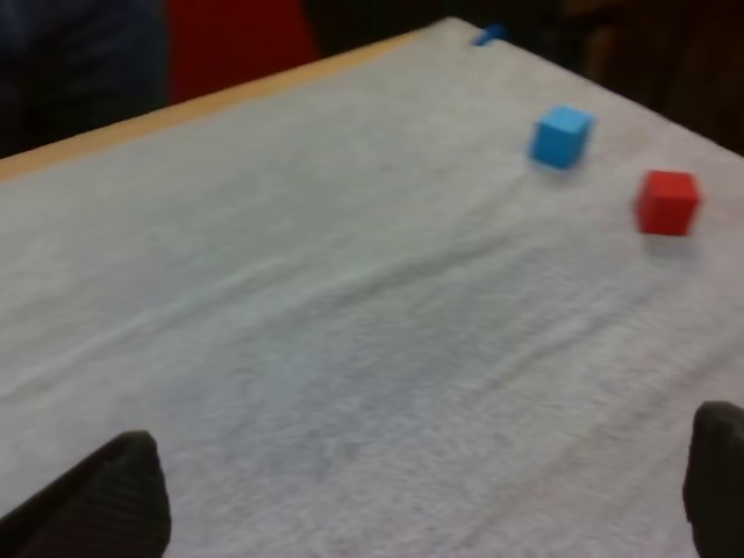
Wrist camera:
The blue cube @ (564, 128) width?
Around 0.047 metres.
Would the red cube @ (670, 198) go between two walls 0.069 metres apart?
Yes.
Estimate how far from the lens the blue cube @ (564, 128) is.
Around 0.624 metres.
